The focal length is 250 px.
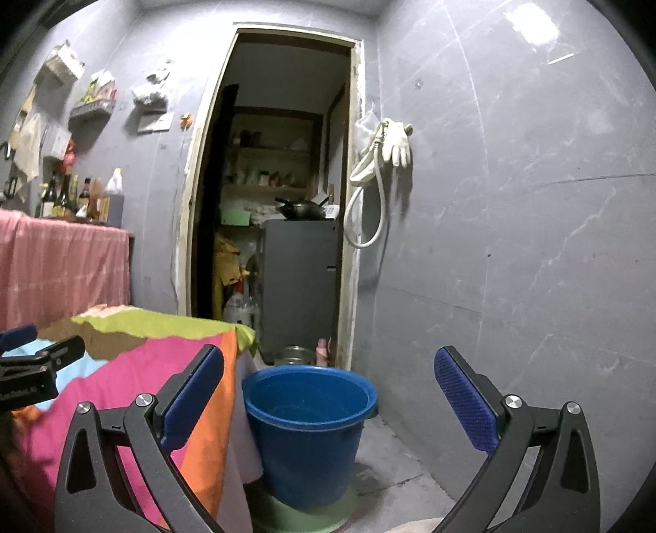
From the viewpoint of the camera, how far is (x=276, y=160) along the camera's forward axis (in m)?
2.195

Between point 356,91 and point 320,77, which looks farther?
point 320,77

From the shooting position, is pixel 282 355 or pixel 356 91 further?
pixel 282 355

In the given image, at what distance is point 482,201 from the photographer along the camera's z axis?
1.748ft

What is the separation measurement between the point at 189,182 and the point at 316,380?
34.74 inches

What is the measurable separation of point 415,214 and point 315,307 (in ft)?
2.718

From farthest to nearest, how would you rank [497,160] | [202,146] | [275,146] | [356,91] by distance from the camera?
[275,146], [356,91], [202,146], [497,160]

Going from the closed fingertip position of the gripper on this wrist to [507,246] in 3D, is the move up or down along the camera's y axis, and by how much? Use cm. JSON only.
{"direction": "up", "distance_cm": 9.8}

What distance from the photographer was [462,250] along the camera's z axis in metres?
0.612

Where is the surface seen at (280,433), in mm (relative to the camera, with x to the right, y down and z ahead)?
(-71, 255, 338)

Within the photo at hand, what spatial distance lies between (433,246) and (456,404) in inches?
28.57

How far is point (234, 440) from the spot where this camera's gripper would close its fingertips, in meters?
0.325

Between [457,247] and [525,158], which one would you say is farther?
[457,247]

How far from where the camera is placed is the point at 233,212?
201.6 centimetres

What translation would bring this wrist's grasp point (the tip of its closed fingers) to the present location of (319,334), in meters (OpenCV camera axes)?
(-0.037, 0.327, 1.336)

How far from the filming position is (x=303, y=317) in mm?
1432

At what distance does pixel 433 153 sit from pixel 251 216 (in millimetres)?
1713

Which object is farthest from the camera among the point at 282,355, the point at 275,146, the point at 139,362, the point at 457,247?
the point at 275,146

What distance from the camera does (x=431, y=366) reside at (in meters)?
0.705

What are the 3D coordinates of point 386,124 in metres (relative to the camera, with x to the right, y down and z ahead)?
(0.246, -0.592, 0.861)

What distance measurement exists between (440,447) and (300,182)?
2.262m

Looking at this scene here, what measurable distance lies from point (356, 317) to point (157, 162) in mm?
1116

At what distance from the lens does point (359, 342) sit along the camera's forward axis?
1.125 m

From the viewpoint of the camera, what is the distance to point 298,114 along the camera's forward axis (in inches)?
84.99

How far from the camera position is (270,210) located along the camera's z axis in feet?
7.301

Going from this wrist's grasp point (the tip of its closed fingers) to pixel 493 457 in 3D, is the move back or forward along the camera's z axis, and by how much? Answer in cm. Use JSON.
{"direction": "back", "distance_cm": 8.7}

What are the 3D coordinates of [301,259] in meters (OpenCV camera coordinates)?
(-0.135, -0.078, 1.407)
